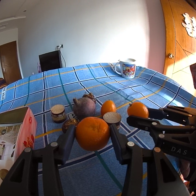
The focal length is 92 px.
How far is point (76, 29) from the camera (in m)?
1.124
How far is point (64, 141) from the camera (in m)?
0.080
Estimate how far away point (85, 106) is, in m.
0.181
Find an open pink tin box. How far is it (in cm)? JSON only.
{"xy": [30, 120], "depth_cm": 15.5}
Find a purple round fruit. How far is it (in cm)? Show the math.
Pixel: (84, 107)
Edges: (73, 108), (95, 108)
Span in the image = 95 − 73 = 22 px
Actual span ≈ 4.7 cm
Distance = focal length × actual span / span in the image = 92 × 4.7 / 22 = 19.7 cm
